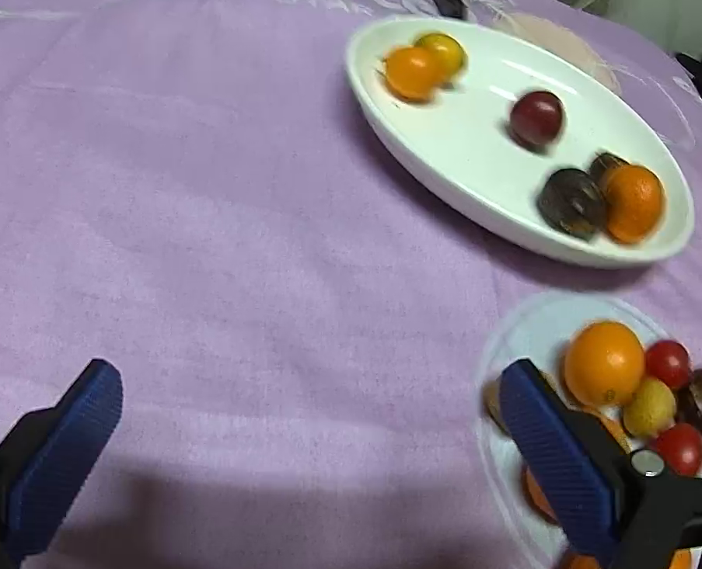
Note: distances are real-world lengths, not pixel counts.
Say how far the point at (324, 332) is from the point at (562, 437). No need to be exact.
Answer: roughly 11cm
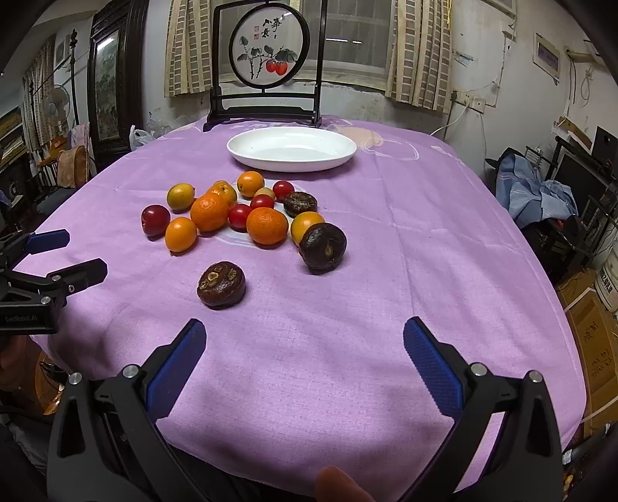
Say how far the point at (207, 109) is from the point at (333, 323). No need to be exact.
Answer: roughly 154cm
